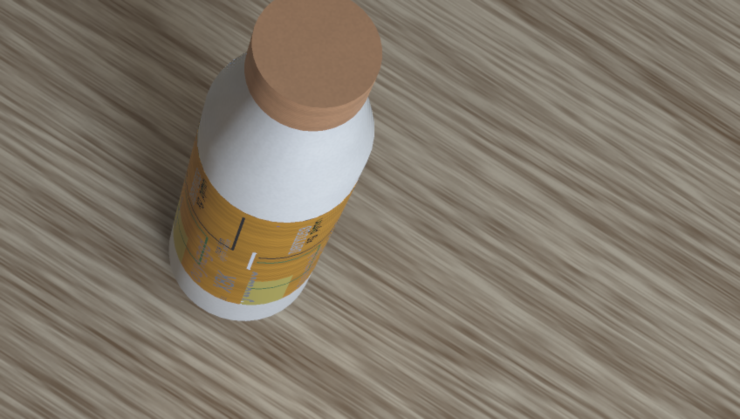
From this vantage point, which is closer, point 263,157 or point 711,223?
point 263,157

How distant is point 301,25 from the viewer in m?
0.40

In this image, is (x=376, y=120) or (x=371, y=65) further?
(x=376, y=120)

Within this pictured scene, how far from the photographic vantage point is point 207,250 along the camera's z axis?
18.52 inches

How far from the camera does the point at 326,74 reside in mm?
392

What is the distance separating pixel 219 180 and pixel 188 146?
9.9cm

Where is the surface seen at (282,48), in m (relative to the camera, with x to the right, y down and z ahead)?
(-0.020, -0.036, 0.393)

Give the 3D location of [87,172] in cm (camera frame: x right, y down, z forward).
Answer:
(-8.4, -1.1, 51.7)

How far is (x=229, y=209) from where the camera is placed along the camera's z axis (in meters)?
0.44

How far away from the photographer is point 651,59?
1.870ft

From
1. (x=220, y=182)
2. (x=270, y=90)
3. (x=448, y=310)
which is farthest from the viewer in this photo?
(x=448, y=310)

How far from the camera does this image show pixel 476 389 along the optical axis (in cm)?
51.6

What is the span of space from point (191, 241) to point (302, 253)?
33 mm

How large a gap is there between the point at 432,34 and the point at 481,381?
4.52 inches

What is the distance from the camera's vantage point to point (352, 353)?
1.682 ft

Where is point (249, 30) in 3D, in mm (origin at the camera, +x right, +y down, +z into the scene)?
(-38, -56, 545)

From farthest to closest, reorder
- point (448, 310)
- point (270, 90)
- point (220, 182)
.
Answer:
point (448, 310) → point (220, 182) → point (270, 90)

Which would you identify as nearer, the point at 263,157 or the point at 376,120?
the point at 263,157

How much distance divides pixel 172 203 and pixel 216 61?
50 mm

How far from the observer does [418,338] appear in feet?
1.70

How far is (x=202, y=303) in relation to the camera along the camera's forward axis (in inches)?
19.87

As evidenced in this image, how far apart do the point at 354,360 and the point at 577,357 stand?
69mm

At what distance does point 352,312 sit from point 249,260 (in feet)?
0.21
